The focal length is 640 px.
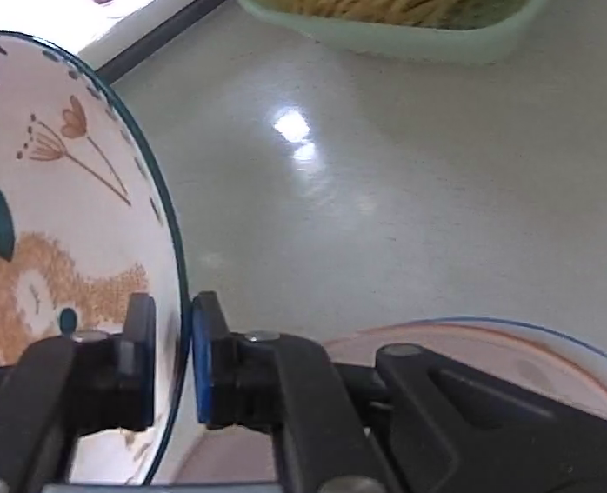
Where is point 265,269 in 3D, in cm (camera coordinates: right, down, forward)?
(-1.7, 1.0, 28.9)

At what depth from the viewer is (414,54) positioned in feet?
0.81

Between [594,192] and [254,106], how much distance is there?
0.551 feet

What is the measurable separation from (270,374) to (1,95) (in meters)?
0.14

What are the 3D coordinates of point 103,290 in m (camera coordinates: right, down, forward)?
(-0.055, 0.013, 0.172)

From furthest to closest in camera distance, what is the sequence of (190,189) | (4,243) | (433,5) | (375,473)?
(190,189), (433,5), (4,243), (375,473)

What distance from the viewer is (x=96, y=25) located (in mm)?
347

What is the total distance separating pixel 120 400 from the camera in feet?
0.31

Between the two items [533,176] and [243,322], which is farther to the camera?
[243,322]

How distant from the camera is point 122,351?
10.3 cm

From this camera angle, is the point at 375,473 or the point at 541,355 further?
the point at 541,355

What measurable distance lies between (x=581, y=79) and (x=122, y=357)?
0.760 feet

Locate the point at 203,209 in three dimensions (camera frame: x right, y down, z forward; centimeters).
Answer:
(-4.9, -1.8, 30.9)

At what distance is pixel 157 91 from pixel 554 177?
0.699 feet

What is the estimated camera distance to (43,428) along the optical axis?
0.07 meters

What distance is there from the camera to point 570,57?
0.26 metres

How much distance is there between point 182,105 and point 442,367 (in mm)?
270

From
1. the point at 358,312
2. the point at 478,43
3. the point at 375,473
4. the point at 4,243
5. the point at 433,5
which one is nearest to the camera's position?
the point at 375,473

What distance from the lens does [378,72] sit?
11.51 inches

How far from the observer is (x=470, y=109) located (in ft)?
0.89

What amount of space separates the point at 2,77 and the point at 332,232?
156mm

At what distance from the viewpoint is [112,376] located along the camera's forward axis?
0.10 m

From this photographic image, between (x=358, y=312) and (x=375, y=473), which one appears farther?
(x=358, y=312)
